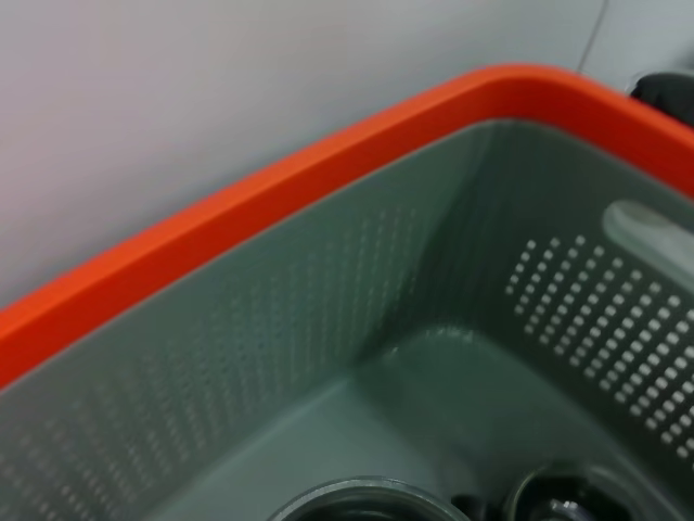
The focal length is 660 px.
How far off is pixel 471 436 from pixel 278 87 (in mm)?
230

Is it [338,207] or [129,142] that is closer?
[129,142]

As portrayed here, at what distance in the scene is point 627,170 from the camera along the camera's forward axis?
0.950 ft

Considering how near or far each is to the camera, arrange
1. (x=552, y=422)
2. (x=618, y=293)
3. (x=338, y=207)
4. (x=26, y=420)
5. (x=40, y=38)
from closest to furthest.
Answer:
(x=40, y=38) → (x=26, y=420) → (x=338, y=207) → (x=618, y=293) → (x=552, y=422)

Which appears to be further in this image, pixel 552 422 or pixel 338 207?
pixel 552 422

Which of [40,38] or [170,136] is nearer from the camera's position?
[40,38]

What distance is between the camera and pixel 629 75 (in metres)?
0.536

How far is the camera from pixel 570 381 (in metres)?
0.388

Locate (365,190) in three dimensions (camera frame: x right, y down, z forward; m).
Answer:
(0.011, -0.032, 0.279)

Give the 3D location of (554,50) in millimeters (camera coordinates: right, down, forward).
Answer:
(132, -132, 410)

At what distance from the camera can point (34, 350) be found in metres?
0.209

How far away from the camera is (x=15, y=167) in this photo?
21.3 cm

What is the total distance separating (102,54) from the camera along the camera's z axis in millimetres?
206

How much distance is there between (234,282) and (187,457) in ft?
0.398

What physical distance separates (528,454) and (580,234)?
0.438ft

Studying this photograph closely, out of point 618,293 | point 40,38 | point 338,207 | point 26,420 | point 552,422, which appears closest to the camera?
point 40,38

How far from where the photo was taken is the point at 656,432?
0.360 meters

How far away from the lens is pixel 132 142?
236mm

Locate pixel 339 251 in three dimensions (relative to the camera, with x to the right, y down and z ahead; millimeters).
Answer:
(0, -6, 298)

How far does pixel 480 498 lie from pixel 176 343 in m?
0.198

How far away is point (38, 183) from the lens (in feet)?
0.731

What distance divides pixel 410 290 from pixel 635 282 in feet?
0.384

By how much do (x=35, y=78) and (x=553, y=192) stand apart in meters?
0.229
